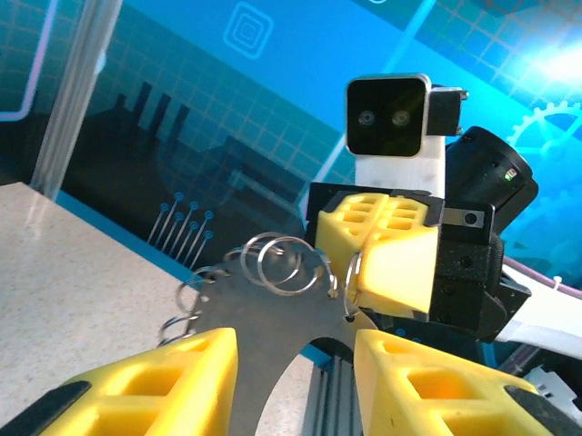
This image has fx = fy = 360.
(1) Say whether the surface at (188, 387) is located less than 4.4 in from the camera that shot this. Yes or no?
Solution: yes
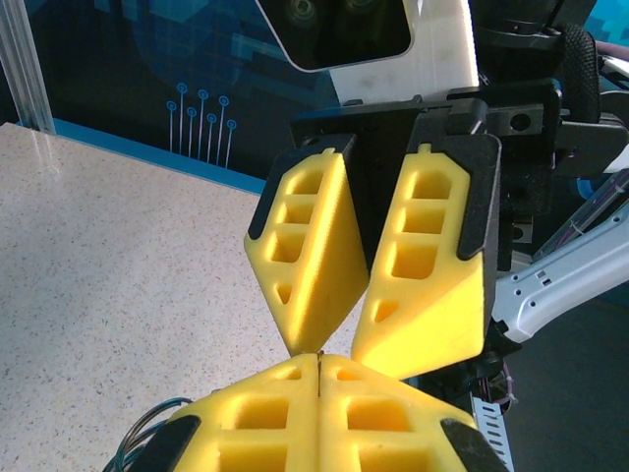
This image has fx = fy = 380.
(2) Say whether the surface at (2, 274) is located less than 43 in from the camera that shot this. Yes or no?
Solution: yes
